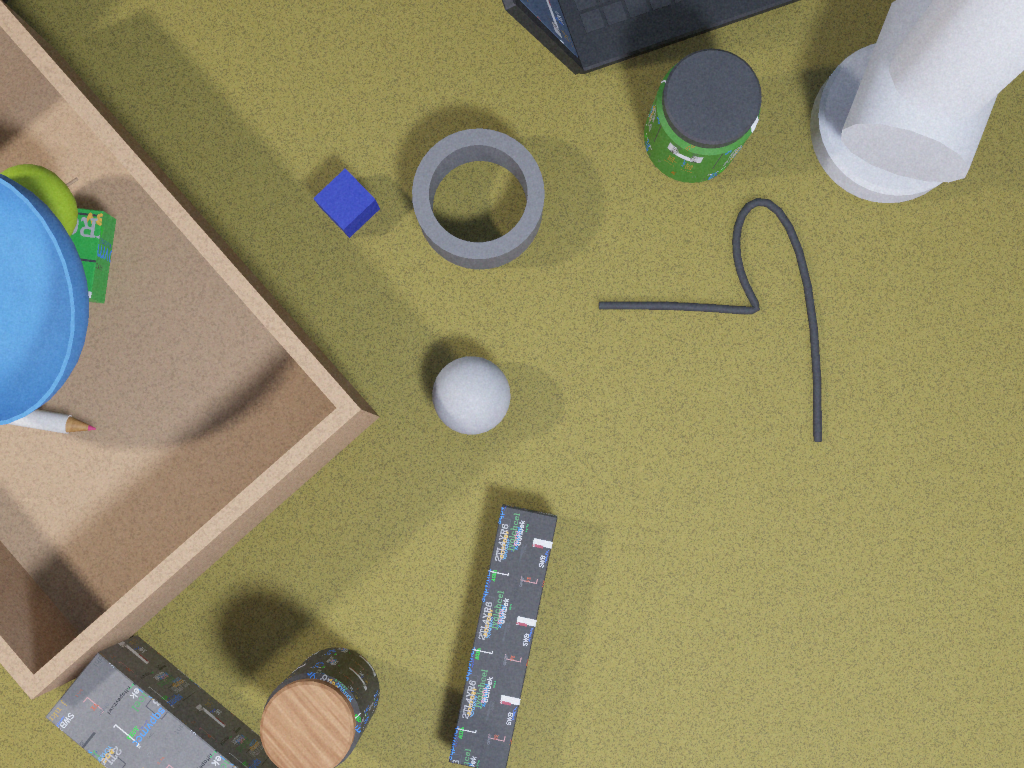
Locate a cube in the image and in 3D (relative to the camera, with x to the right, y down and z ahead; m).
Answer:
(347, 203), at (-0.128, -0.141, 0.933)

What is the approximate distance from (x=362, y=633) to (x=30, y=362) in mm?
324

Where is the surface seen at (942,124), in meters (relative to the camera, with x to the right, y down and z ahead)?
(0.296, -0.178, 0.823)

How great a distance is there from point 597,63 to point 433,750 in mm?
560

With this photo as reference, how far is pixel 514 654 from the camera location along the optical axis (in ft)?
2.96

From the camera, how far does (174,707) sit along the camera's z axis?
34.01 inches

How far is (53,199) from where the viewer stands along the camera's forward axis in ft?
2.87

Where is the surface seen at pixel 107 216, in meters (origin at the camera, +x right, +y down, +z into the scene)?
(-0.318, -0.132, 0.942)

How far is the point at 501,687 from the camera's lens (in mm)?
902

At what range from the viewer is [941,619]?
94.5 cm

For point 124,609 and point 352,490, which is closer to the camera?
point 124,609

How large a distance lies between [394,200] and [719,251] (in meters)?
0.27

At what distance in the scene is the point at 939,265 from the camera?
96.4 cm

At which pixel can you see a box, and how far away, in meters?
[503, 638], 0.904 meters

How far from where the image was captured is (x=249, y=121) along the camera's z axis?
0.97m

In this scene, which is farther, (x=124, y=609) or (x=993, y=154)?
(x=993, y=154)

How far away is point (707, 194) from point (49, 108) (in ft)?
1.76

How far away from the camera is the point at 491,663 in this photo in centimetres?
90.3
